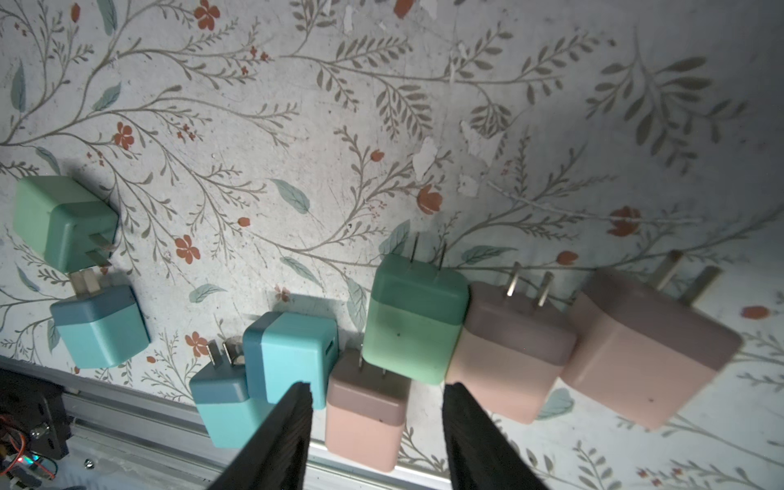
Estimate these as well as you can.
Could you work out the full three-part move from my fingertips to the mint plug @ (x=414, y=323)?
1.3 centimeters to the right, then 0.3 centimeters up, then 3.1 centimeters forward.
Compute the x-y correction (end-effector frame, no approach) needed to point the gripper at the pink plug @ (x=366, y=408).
0.9 centimeters to the left, then 4.1 centimeters down.
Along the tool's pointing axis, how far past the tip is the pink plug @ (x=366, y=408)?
2.4 centimeters.
